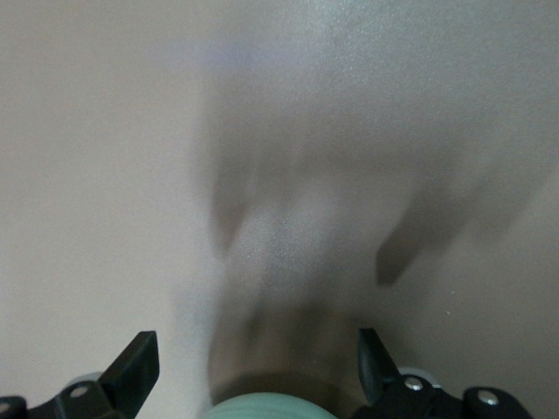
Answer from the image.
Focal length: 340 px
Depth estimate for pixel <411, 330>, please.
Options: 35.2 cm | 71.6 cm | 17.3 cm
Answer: 17.3 cm
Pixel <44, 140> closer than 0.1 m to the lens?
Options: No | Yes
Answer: No
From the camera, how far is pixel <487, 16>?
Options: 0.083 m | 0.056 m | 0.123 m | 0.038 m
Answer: 0.123 m
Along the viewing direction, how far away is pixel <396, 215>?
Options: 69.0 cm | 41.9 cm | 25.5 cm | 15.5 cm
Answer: 15.5 cm
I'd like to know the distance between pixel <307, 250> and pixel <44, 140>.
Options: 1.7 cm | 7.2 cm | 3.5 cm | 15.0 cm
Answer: 15.0 cm
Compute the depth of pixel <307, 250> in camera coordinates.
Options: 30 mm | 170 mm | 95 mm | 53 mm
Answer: 170 mm
